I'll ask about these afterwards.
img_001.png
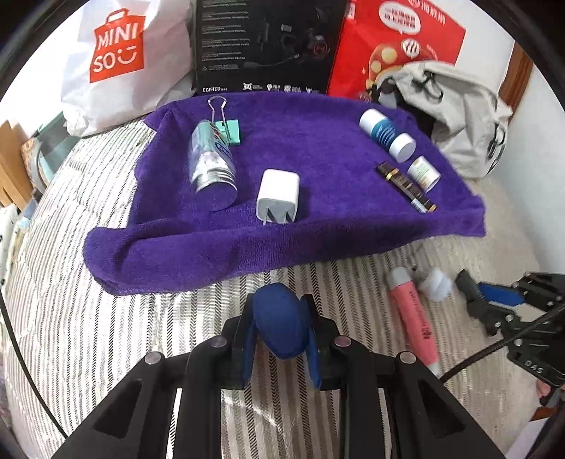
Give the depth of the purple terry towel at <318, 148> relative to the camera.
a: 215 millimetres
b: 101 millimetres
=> a: 215 millimetres
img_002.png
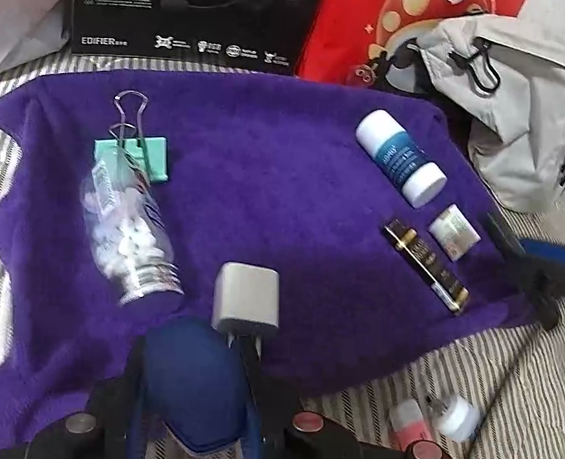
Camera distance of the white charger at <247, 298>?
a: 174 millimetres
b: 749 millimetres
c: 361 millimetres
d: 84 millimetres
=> a: 174 millimetres
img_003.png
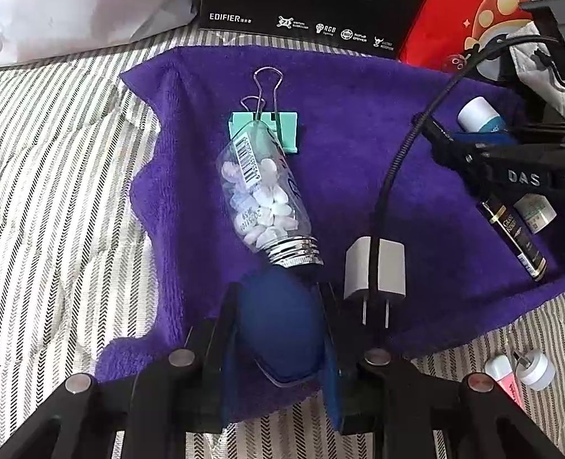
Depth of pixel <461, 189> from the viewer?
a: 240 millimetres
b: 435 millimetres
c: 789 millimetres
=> a: 240 millimetres
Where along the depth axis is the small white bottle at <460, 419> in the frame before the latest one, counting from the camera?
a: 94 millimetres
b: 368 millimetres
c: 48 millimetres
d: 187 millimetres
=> d: 187 millimetres
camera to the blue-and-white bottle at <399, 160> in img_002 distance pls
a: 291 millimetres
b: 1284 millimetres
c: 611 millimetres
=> a: 291 millimetres
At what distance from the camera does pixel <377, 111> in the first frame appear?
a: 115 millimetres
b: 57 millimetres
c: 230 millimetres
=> c: 230 millimetres
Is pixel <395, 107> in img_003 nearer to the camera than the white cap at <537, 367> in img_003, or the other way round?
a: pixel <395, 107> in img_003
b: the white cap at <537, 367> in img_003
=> b: the white cap at <537, 367> in img_003
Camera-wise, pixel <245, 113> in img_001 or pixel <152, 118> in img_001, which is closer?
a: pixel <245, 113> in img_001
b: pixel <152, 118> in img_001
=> b: pixel <152, 118> in img_001
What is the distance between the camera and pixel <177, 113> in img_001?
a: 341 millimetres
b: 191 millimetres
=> b: 191 millimetres
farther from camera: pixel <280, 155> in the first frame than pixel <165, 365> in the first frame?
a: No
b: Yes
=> b: Yes
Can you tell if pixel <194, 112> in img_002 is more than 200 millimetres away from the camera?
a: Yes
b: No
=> a: Yes
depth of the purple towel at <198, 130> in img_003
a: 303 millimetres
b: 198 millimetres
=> b: 198 millimetres
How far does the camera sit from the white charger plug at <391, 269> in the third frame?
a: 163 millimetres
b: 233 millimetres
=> a: 163 millimetres
